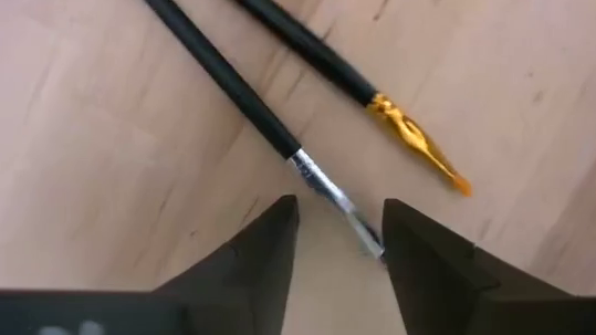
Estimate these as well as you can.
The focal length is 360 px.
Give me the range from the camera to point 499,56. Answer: 11.0 centimetres
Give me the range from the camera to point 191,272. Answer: 6.4 centimetres
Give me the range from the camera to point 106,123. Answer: 10.0 centimetres
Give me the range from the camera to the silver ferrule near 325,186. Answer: 10.9 centimetres
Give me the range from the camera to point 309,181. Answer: 10.8 centimetres
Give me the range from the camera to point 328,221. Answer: 11.1 centimetres
